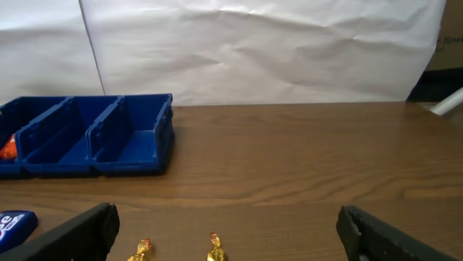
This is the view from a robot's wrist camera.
The side offset from the fingertips to the blue pack seen at (x=18, y=220) works out to 24.8 centimetres to the left.
The side offset from the fingertips to the gold-wrapped candy seen at (x=143, y=251) works out to 9.7 centimetres to the left.
The approach depth from the fingertips to the blue pack seen at (x=18, y=220) is about 11.4 centimetres.
Along the gripper's pointing direction, the gold-wrapped candy seen at (x=143, y=251) lies ahead of the fingertips by 9.1 centimetres.
In this camera frame, the fingers aim at the gold-wrapped candy seen at (x=143, y=251) once they move down.
